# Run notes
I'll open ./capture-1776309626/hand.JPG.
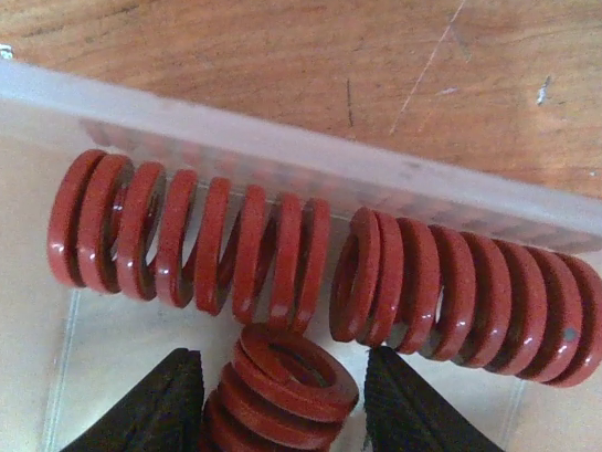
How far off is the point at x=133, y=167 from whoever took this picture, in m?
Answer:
about 0.087 meters
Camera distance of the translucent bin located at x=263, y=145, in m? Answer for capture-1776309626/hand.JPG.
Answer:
about 0.105 meters
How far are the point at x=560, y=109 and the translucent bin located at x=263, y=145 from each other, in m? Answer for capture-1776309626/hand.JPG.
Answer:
about 0.078 meters
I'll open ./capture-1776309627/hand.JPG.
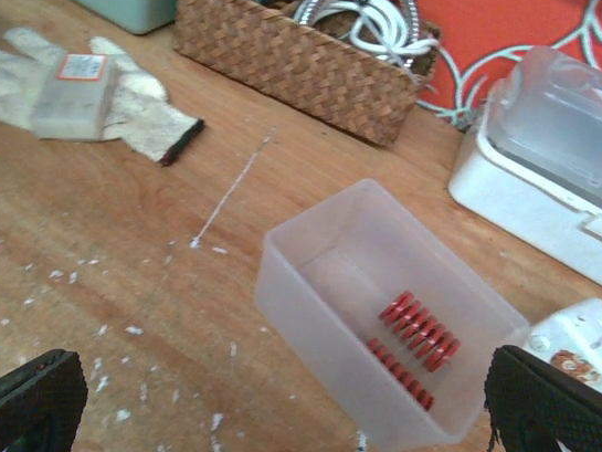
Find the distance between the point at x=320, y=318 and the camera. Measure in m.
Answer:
about 0.237 meters
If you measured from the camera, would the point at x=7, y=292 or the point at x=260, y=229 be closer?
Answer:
the point at x=7, y=292
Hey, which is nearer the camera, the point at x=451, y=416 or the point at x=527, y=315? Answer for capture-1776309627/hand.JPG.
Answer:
the point at x=451, y=416
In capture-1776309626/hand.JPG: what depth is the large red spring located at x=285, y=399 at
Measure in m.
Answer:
about 0.079 meters
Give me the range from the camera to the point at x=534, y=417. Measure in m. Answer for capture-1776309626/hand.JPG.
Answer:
about 0.123 meters
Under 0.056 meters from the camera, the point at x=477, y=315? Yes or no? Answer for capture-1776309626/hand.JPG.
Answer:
no
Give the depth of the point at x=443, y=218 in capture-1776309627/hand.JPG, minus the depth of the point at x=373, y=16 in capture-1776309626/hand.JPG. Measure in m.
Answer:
0.322 meters
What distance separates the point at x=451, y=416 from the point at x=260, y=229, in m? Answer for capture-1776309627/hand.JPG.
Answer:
about 0.185 meters
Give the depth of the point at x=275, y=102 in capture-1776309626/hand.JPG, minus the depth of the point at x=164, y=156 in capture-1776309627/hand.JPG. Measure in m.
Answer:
-0.236 meters
